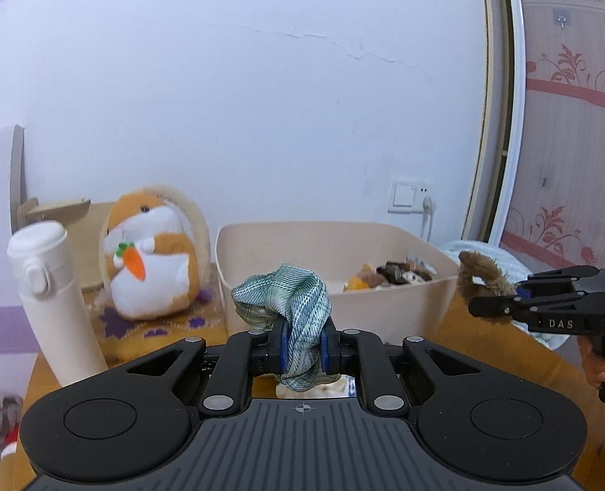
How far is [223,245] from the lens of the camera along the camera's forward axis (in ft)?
1.28

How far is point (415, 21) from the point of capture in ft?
1.73

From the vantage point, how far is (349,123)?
573 mm

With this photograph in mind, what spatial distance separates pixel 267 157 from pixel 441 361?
1.643ft

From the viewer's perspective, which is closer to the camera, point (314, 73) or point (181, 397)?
point (181, 397)

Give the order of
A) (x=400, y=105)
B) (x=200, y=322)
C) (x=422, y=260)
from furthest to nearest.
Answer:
(x=400, y=105)
(x=422, y=260)
(x=200, y=322)

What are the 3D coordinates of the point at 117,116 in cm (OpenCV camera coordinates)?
(-30.7, -21.4, 37.4)

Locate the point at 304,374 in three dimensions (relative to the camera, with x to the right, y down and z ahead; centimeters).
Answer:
(0.1, 5.9, 12.4)

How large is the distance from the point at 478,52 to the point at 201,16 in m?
0.83

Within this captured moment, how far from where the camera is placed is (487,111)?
2.445 feet

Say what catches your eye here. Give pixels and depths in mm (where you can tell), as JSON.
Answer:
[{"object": "green plaid scrunchie", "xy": [293, 302], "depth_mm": 127}, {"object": "white flask", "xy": [52, 298]}, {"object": "beige plastic bin", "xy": [402, 306], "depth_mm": 289}, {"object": "hamster plush toy", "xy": [153, 259], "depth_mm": 321}]

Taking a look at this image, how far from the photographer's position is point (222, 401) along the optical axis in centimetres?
6.0

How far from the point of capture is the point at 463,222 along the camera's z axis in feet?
2.94

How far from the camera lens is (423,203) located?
756mm

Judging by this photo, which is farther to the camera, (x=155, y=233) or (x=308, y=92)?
(x=308, y=92)

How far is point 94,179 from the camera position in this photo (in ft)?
1.28

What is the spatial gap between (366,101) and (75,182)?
598 mm

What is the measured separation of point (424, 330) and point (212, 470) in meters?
0.35
